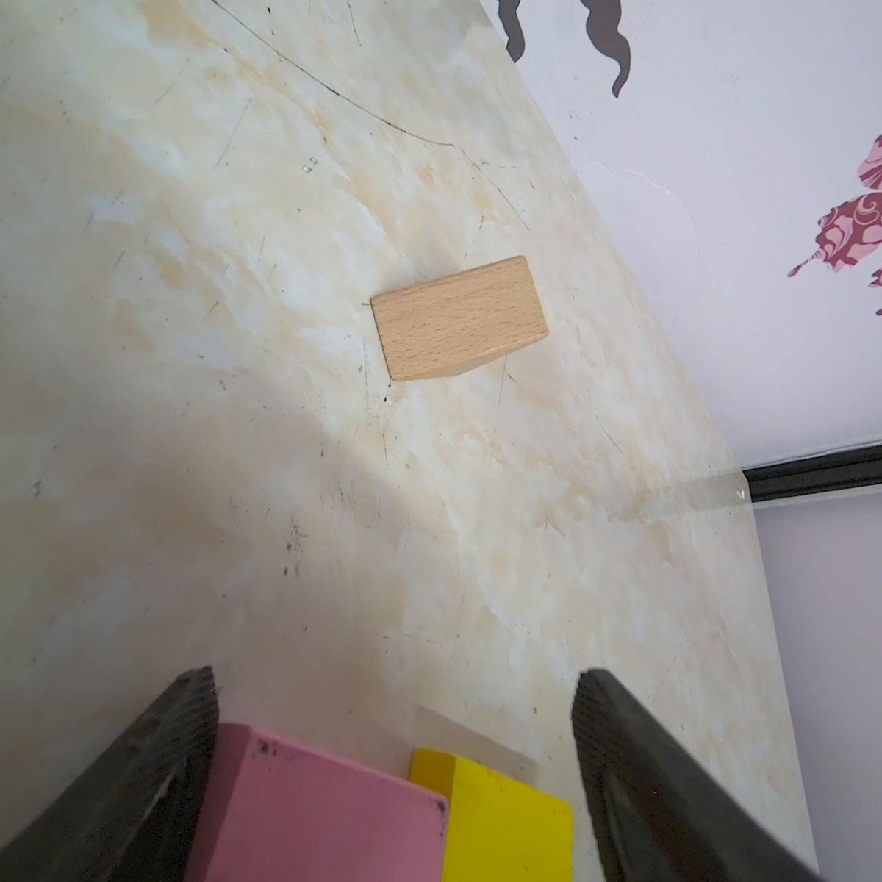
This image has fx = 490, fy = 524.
How far apart are the jaw tips and the tan rectangle near (x=462, y=320), in inches? Roughly is fine. Answer: around 4 inches
Report fingertip-to-yellow block near (x=511, y=828) range. (Unit: inches) Roughly is fine. Answer: around 3 inches
Relative to the gripper, where exactly is the pink block near (x=384, y=834): left/right, above/below, ahead/behind, in inches? Roughly is fine. Answer: left: 0 inches; down: 1 inch; back: 0 inches
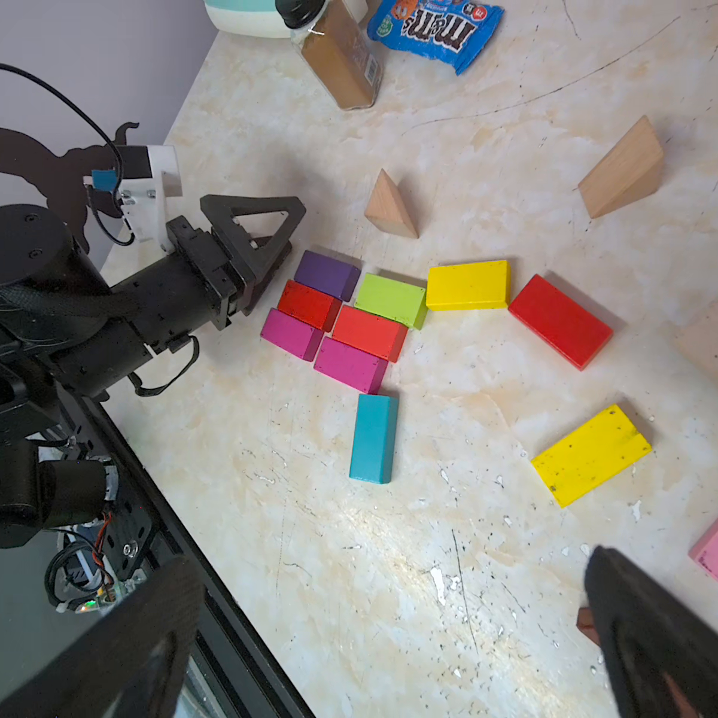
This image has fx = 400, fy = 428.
How far apart are the jaw tips and the yellow block near (x=607, y=442), in inches? Roughly is fine. Answer: around 8 inches
Report fingertip-to-red block near (x=559, y=320) range. (Unit: inches) Roughly is fine. Answer: around 8 inches
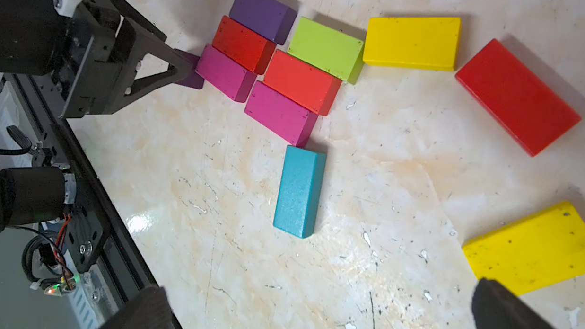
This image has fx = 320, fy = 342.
How far apart are the jaw tips and the red wooden rectangular block near (x=240, y=44), in inches? Roughly is fine. Answer: around 9 inches
Report fingertip-to-teal wooden rectangular block near (x=303, y=164) range. (Unit: inches) Roughly is fine. Answer: around 6 inches
